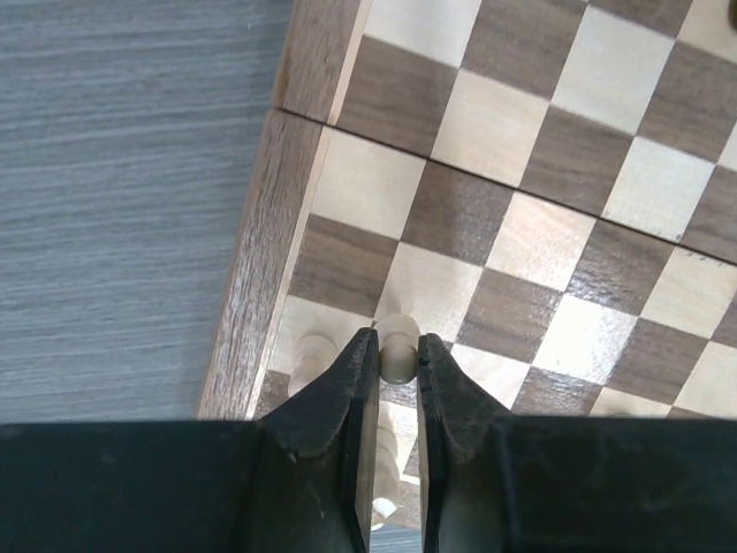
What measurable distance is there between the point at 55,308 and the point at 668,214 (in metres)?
0.232

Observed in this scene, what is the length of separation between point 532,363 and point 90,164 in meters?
0.177

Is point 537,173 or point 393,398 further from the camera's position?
point 393,398

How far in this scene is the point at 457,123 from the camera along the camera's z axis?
0.155 metres

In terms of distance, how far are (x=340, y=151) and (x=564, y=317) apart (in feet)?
0.320

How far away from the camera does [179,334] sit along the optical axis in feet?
0.678

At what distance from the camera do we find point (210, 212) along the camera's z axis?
191 mm

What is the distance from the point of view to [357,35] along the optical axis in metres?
0.148

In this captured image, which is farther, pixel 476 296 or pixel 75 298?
pixel 75 298

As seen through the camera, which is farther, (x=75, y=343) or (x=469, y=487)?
(x=75, y=343)

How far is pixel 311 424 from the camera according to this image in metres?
0.076

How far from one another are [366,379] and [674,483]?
2.97 inches

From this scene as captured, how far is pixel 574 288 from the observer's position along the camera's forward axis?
6.75 inches

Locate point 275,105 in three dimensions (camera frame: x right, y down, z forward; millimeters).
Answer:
(-28, -53, 156)

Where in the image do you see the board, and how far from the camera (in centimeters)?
(258, 259), 17.0 centimeters

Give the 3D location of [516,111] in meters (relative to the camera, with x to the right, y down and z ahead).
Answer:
(0.047, -0.052, 0.154)

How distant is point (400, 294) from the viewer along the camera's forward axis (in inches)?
6.82

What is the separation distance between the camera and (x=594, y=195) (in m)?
0.161
